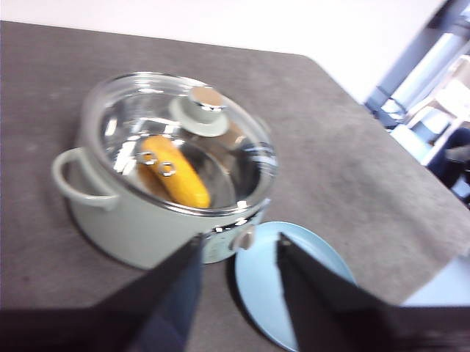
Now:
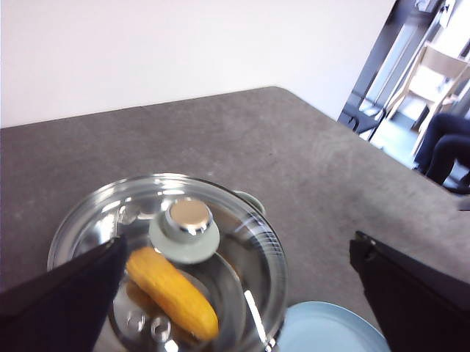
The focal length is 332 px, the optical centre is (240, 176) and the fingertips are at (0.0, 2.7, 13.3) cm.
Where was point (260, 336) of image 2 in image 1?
[241, 204]
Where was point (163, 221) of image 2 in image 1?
[184, 100]
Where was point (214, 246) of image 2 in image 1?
[220, 131]
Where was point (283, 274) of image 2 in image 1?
[273, 175]
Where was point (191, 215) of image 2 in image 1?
[209, 98]
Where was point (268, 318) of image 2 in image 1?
[252, 197]
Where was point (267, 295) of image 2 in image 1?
[255, 185]
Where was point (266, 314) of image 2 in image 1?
[251, 194]
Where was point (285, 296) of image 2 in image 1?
[269, 189]
